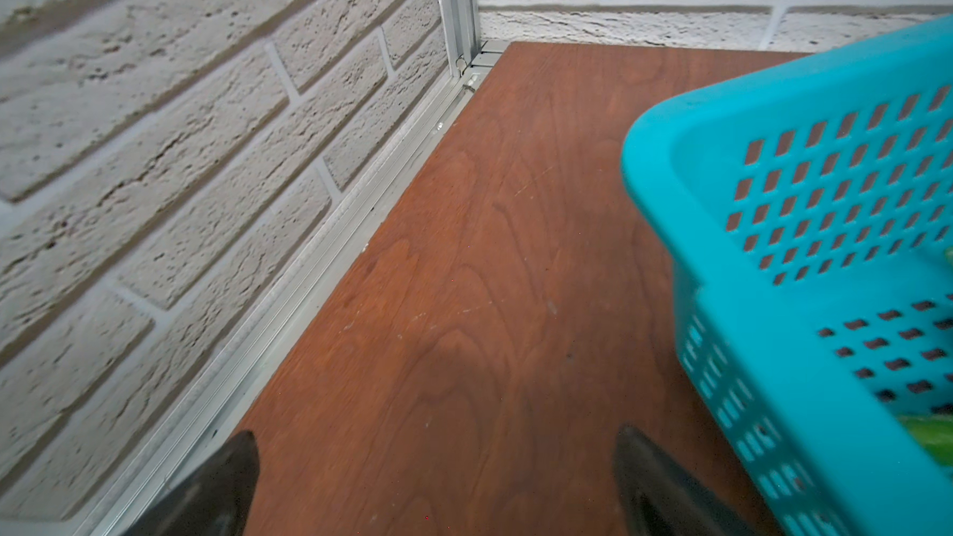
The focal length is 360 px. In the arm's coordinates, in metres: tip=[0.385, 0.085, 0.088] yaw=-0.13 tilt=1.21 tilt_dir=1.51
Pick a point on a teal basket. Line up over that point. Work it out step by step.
Teal basket: pixel (791, 173)
Where the gripper would land: (474, 490)
Offset right in the image: about 0.135 m
Offset up in the image: about 0.082 m
Image right, in the arm's axes = (cos(yaw), sin(yaw)) = (cos(-0.13), sin(-0.13)) = (0.992, -0.130)
Image up, in the arm's axes = (-sin(yaw), cos(yaw)) = (0.130, 0.992)
Move = offset right * image right + offset up * image up = 0.135 * (0.992, -0.130) + 0.082 * (0.130, 0.992) = (0.145, 0.064) m
Target = tip + move = (0.385, 0.085) + (0.145, 0.064) = (0.530, 0.149) m
Length of the move = sqrt(0.145^2 + 0.064^2) = 0.158 m
Already lined up (within 0.02 m)? 0.158 >= 0.02, so no
